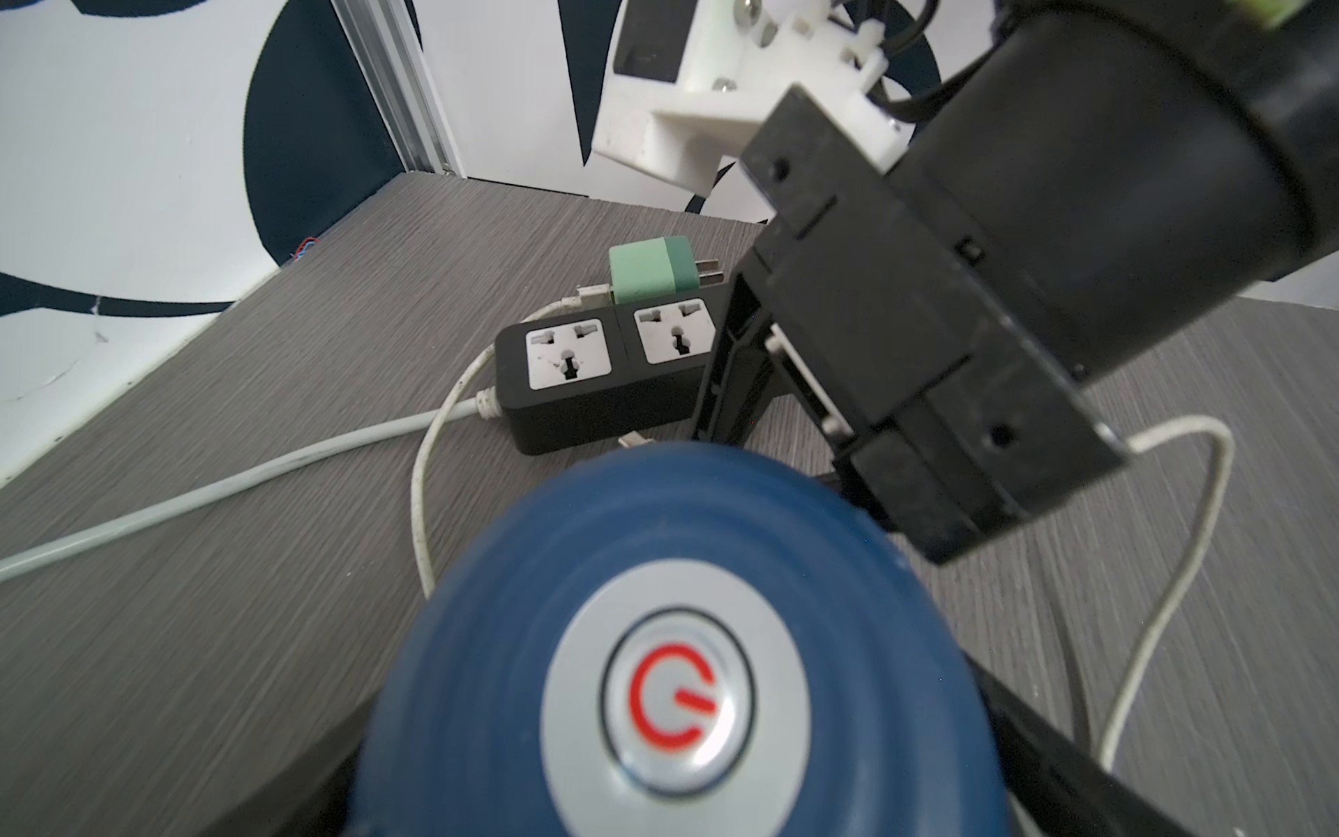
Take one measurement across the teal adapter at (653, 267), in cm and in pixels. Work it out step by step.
Real size: about 4.6 cm
Edges: (610, 276), (694, 260)
Size in pixels = sqrt((694 - 610)^2 + (276 - 260)^2) = 86 px
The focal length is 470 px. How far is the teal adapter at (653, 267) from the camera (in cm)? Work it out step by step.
Distance = focal length * real size / size in pixels = 470 * 4.6 / 86 = 25.1 cm
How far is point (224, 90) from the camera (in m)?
0.290
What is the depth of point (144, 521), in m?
0.187
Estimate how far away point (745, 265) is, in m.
0.094
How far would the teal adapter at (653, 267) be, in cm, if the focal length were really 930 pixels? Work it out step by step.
Distance = focal length * real size / size in pixels = 930 * 4.6 / 86 = 49.7 cm
